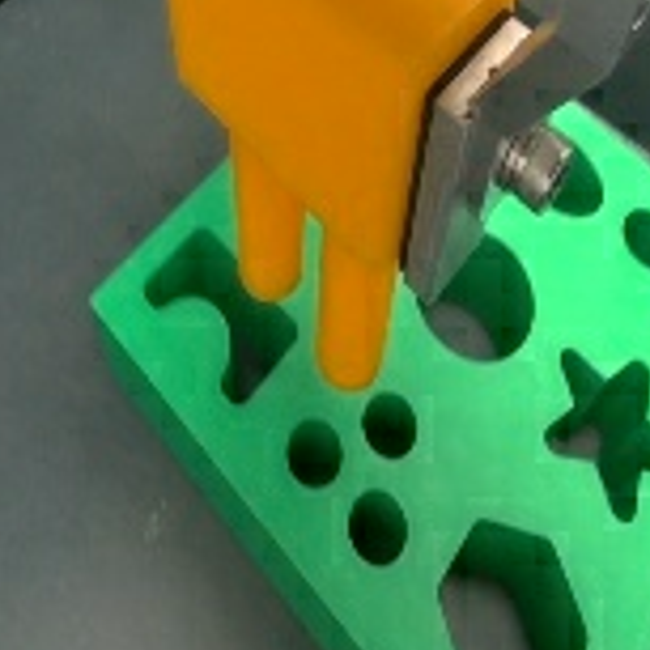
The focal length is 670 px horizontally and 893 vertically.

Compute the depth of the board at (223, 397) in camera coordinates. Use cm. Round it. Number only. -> 27
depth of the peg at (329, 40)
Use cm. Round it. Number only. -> 12
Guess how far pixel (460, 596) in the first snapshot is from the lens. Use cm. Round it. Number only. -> 30
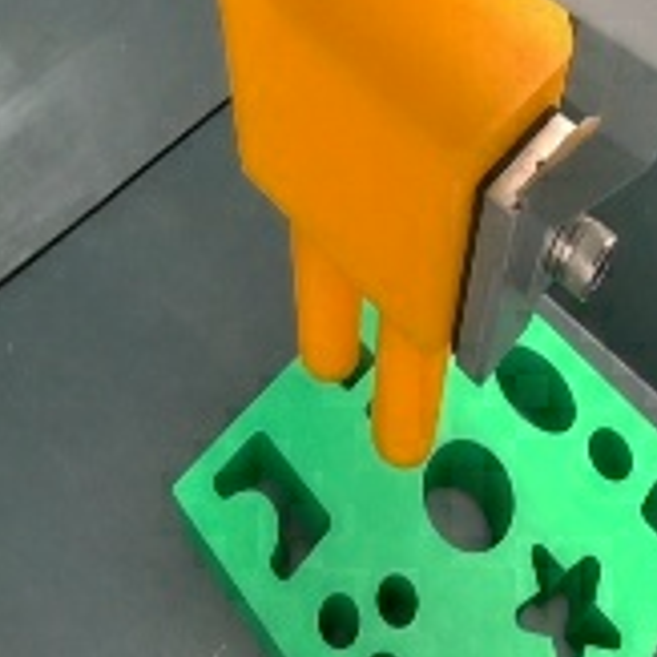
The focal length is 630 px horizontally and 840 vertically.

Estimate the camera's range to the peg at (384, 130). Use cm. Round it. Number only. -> 12
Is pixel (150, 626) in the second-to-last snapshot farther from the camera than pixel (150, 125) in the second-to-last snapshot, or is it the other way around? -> pixel (150, 125) in the second-to-last snapshot
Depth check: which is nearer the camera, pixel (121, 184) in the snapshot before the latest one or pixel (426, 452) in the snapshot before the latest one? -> pixel (426, 452) in the snapshot before the latest one
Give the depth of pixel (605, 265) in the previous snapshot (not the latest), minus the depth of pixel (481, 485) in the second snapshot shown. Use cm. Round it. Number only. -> -8
